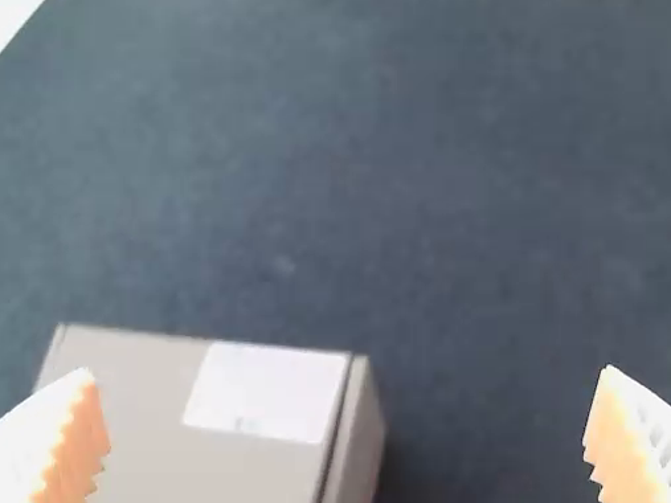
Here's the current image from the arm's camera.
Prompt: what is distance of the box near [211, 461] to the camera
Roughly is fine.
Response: 32 centimeters

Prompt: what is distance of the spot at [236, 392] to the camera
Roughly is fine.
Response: 34 centimeters

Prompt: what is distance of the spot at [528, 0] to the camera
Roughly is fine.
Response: 64 centimeters

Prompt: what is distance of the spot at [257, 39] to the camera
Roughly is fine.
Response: 67 centimeters

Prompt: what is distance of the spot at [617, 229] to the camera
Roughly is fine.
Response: 46 centimeters

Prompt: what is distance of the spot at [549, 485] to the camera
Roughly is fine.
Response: 37 centimeters

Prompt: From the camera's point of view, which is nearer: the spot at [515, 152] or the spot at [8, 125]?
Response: the spot at [515, 152]

